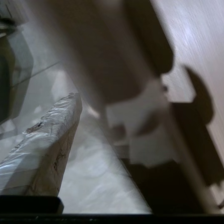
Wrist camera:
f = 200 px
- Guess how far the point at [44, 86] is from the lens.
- ~56.6 cm
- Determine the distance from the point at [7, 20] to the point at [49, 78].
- ~15.7 cm
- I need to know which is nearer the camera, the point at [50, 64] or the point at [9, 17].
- the point at [9, 17]
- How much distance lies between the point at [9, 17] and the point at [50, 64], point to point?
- ~13.1 cm
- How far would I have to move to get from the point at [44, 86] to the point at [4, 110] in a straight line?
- ~11.8 cm
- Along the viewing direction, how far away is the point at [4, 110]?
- ~48.8 cm
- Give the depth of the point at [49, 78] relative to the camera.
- ~55.8 cm
